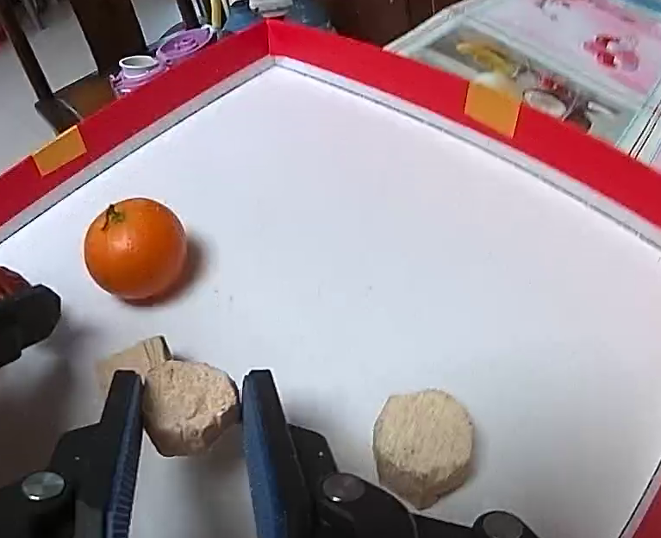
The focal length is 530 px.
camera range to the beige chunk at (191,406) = 11.1 centimetres
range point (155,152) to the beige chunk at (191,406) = 16.2 centimetres
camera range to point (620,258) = 17.8 centimetres
